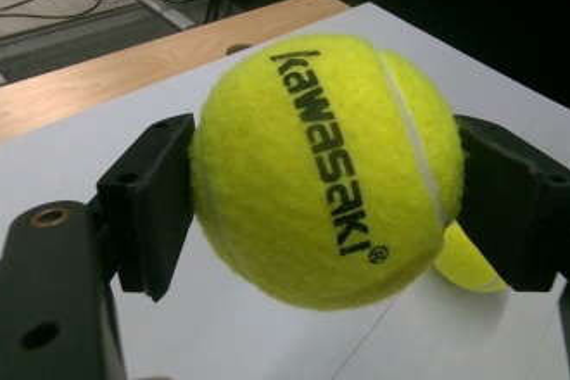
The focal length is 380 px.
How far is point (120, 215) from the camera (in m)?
0.071
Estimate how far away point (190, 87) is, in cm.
38.6
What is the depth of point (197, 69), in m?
0.409
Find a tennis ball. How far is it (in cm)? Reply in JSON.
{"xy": [325, 152], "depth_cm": 6.0}
